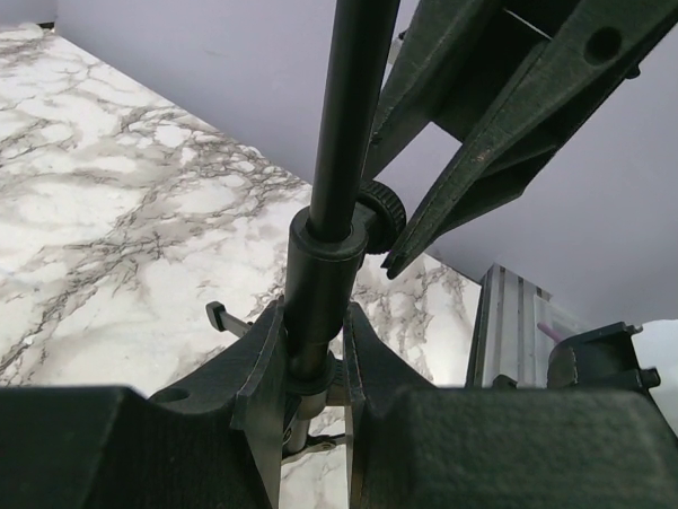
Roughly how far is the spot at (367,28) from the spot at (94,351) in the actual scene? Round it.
Approx. 0.31 metres.

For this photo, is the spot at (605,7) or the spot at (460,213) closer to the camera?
The spot at (605,7).

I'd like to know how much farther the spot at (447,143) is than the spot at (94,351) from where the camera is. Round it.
Approx. 0.25 metres.

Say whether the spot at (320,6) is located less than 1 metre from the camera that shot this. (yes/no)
Yes.

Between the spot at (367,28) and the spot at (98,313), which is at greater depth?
The spot at (98,313).

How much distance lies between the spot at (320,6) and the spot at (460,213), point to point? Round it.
Approx. 0.47 metres.

